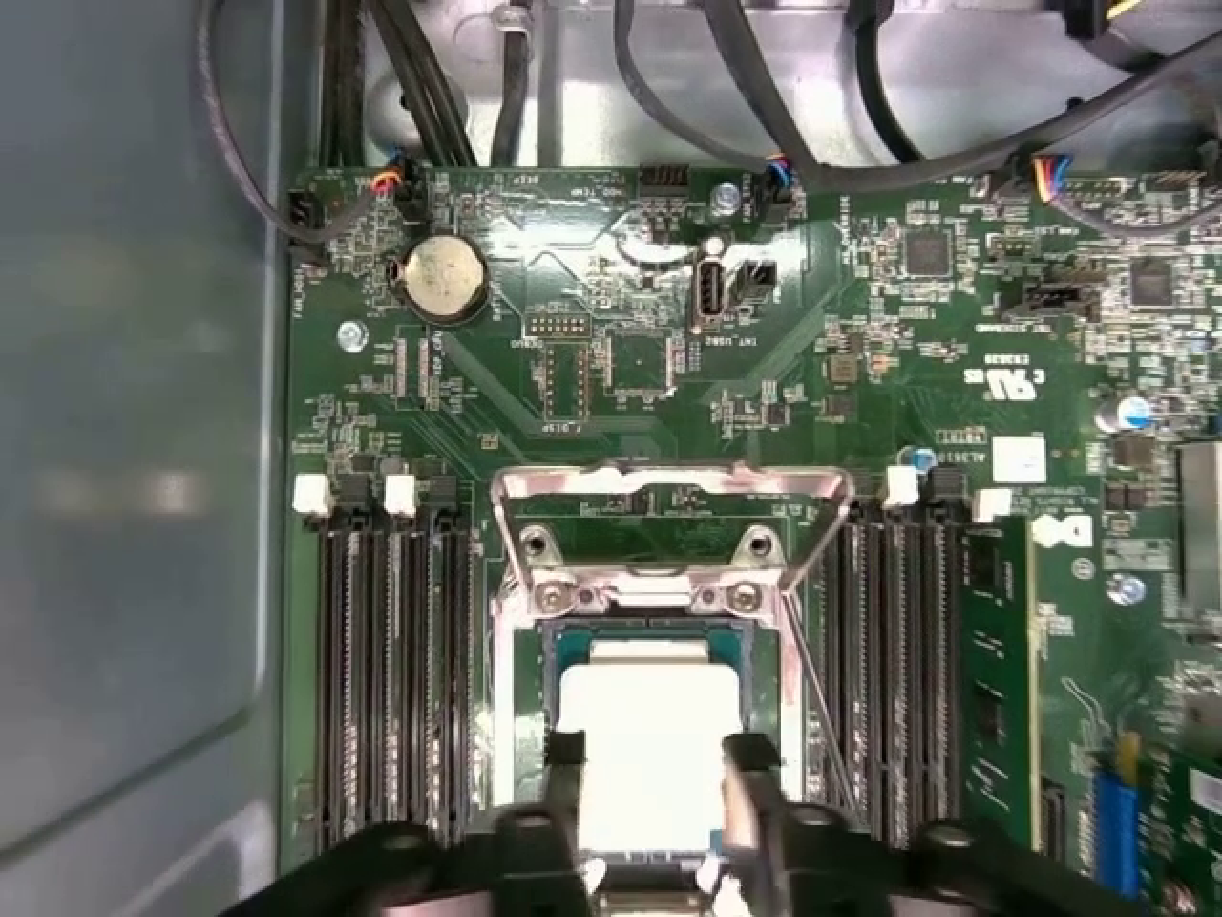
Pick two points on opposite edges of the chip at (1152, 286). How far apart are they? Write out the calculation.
Real size ≈ 1.2 cm
Edges: (1152, 258), (1152, 306)
Size in the image = 306 − 258 = 48 px
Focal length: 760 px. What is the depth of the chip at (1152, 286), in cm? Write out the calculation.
Distance = focal length × real size ÷ size in the image = 760 × 1.2 ÷ 48 = 19.0 cm
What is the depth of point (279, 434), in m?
0.187
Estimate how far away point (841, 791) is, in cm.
18.4
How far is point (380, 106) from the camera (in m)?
0.209
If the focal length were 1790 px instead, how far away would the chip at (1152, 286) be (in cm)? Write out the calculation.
Distance = focal length × real size ÷ size in the image = 1790 × 1.2 ÷ 48 = 44.8 cm
